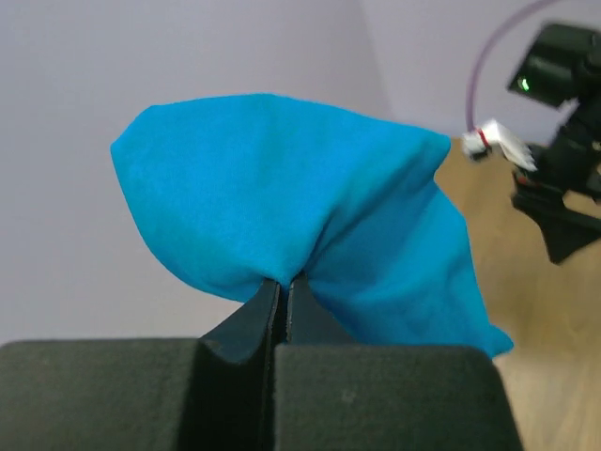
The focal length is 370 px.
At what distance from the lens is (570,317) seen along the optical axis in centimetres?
53.3

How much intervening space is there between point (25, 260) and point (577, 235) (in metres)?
0.669

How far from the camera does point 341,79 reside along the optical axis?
786 mm

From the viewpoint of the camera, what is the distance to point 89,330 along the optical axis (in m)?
0.546

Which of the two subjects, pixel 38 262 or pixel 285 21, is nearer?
pixel 38 262

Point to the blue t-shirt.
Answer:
(282, 225)

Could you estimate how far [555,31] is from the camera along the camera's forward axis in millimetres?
352

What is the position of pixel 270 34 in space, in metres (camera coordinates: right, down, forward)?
(-0.057, -0.344, 0.639)

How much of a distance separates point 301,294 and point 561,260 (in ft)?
1.477

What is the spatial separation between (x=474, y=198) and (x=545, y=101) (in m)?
0.367

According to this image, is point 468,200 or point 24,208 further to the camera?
point 468,200

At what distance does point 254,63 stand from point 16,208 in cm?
41.6

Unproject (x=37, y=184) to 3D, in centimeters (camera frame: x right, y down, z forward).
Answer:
(-33.7, -5.9, 46.1)

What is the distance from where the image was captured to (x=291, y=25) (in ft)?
2.176

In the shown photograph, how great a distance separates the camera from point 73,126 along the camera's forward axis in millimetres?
471

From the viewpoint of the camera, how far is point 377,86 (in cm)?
87.3

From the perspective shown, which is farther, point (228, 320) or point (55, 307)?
point (55, 307)

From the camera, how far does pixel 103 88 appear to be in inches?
19.02
